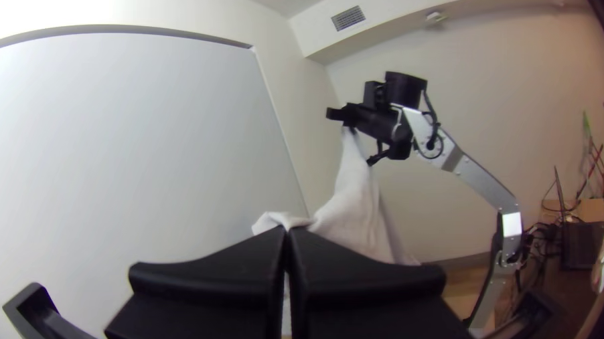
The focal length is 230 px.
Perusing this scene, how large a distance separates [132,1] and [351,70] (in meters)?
1.662

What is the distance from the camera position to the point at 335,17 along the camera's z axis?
4.497 feet

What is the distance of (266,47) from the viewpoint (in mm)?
1179

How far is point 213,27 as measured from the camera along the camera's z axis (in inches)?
33.21

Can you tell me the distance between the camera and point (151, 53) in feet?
1.916

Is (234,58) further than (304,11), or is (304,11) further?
(304,11)

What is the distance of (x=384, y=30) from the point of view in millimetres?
1356

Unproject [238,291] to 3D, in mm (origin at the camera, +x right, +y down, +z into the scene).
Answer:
(-11, 22, 37)

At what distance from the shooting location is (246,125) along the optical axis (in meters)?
0.928

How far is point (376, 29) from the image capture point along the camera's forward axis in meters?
1.333

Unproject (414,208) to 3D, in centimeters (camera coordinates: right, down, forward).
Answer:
(98.4, 33.8, 182.0)

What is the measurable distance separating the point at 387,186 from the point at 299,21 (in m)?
1.529

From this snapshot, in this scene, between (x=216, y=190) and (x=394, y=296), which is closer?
(x=394, y=296)

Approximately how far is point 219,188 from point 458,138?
67.04 inches

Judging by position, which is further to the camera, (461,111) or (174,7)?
(461,111)

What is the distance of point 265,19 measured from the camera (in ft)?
4.051

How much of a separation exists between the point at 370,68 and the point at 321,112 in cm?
62.4
